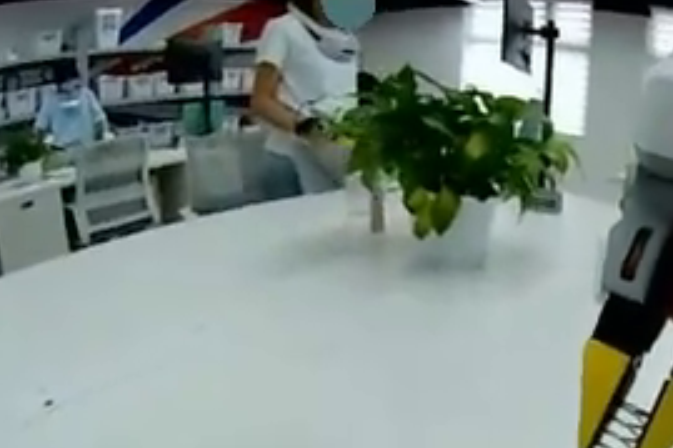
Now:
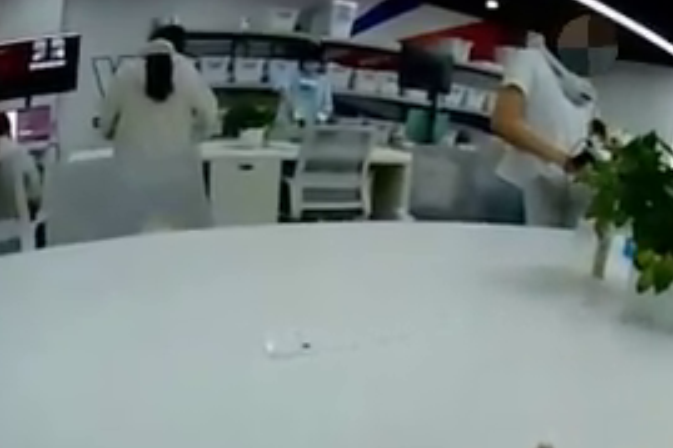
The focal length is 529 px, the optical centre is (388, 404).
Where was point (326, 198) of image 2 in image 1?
[113, 216]
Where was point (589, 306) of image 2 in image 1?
[376, 262]
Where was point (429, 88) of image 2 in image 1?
[202, 79]
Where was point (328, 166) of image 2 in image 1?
[109, 182]
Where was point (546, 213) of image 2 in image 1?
[320, 177]
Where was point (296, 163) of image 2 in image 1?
[75, 188]
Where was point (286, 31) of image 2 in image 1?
[53, 53]
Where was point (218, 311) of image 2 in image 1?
out of view
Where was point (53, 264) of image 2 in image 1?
out of view
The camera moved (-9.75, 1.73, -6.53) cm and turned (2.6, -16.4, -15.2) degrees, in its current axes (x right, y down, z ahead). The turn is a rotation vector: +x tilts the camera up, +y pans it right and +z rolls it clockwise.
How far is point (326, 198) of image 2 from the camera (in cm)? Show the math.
In image 1: (113, 216)
Lens distortion: too large to triangulate
Depth by eye ≈ 301.0 cm
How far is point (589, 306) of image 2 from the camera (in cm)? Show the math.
In image 1: (376, 262)
Lens distortion: too large to triangulate
Depth by eye ≈ 89.7 cm
